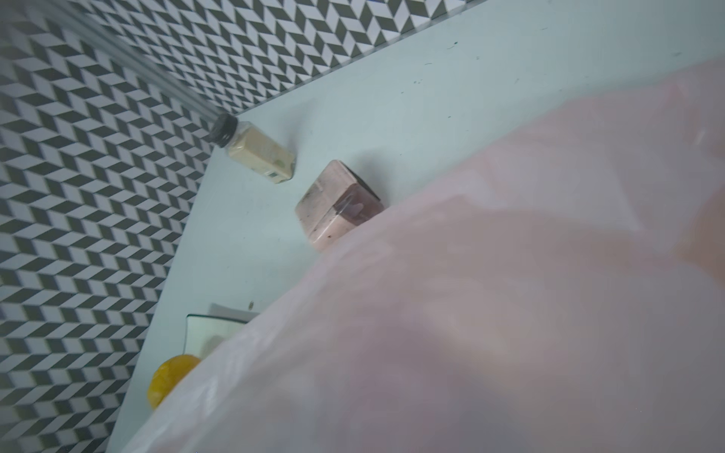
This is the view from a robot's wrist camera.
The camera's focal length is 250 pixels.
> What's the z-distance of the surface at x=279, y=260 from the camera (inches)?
13.6 in or so.
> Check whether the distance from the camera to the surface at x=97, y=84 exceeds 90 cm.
No.
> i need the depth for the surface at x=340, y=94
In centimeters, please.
Maybe 38.5 cm.
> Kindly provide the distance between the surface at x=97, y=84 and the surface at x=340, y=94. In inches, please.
It's about 20.8 in.
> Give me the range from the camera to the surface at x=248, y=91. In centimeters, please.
The surface at x=248, y=91 sits about 52.7 cm away.
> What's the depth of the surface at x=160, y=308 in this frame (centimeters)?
Depth: 50.4 cm.
